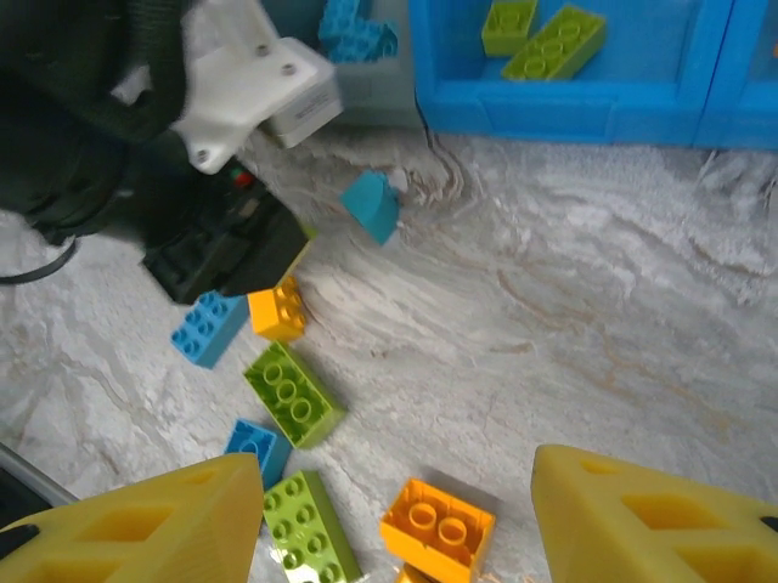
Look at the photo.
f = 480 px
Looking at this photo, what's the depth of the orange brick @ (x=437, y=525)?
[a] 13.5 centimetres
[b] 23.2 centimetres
b
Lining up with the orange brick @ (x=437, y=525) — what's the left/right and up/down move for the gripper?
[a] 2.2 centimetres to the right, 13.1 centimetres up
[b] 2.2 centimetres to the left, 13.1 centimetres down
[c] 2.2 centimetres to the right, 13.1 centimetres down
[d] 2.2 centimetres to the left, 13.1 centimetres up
c
